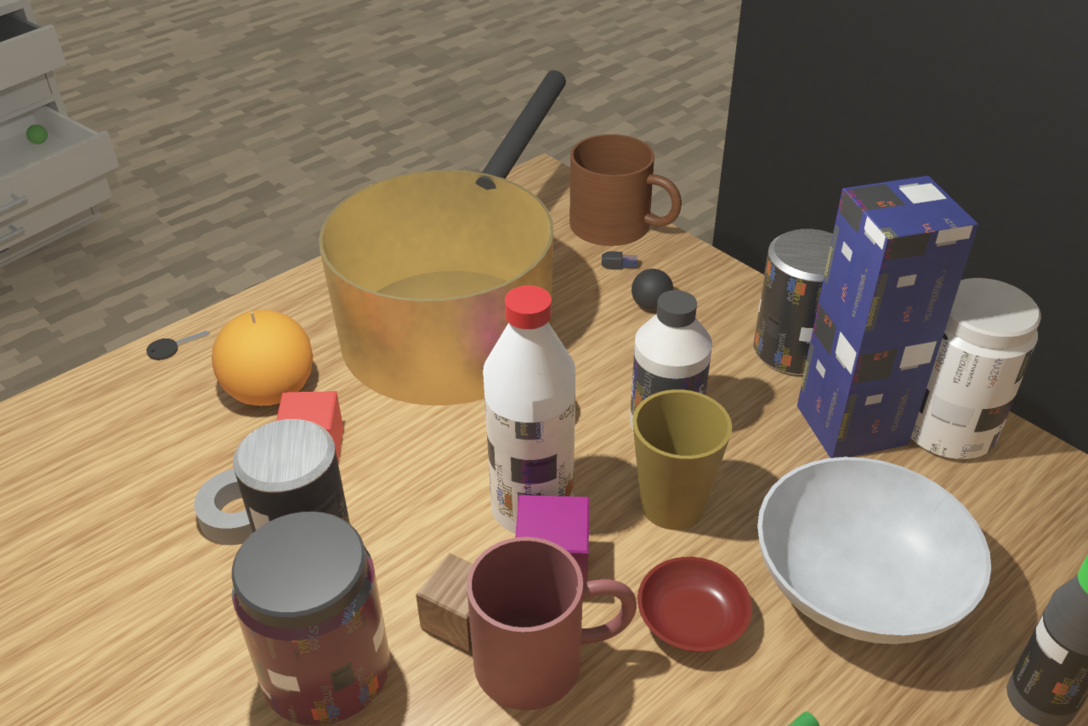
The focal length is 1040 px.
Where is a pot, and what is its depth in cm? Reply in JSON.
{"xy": [437, 258], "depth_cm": 102.2}
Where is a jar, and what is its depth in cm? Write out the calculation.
Position in the image: (311, 617)
Opposite edges: (245, 640), (378, 596)
Size in the image = √((378 - 245)² + (640 - 596)²) = 140 px
Actual size ≈ 8.2 cm
Distance from the camera = focal length × actual size / size in the image = 1040 × 8.2 / 140 = 60.9 cm
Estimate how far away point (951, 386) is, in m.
0.79
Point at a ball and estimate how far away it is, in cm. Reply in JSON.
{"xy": [650, 287], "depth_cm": 96.1}
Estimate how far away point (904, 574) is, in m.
0.75
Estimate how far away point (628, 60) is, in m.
2.94
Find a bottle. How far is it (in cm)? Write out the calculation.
Position in the image: (529, 407)
Opposite edges: (485, 409), (575, 409)
Size in the image = 575 - 485 = 90 px
Actual size ≈ 6.1 cm
Distance from the camera = focal length × actual size / size in the image = 1040 × 6.1 / 90 = 70.5 cm
